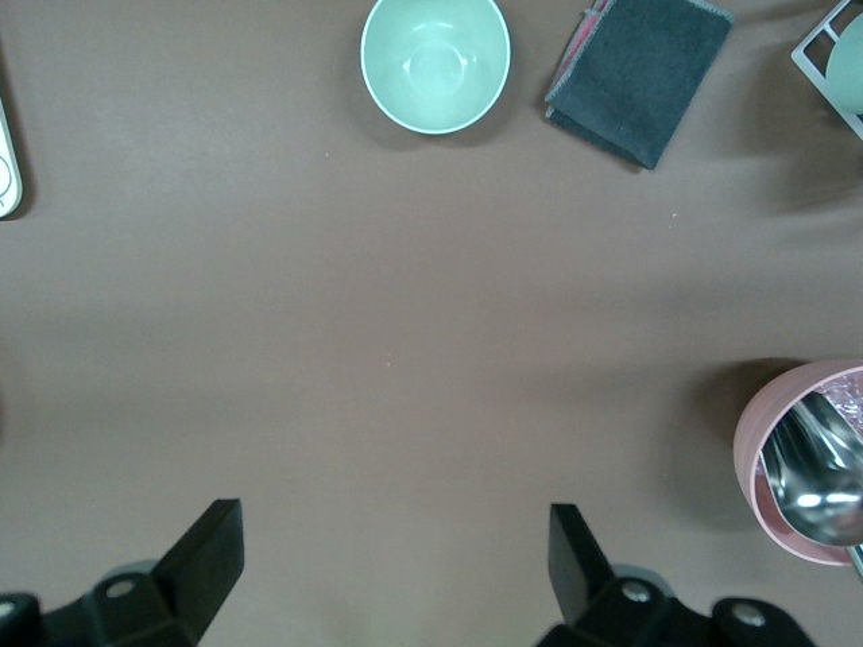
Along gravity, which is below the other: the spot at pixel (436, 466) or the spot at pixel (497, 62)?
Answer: The spot at pixel (436, 466) is lower.
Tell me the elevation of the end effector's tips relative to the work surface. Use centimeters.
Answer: I'd estimate 36.4 cm.
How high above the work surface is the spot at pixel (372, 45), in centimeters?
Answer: Its height is 4.1 cm.
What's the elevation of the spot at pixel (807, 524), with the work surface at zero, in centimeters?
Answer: Its height is 7.6 cm.
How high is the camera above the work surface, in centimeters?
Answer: The camera is at 50.7 cm.
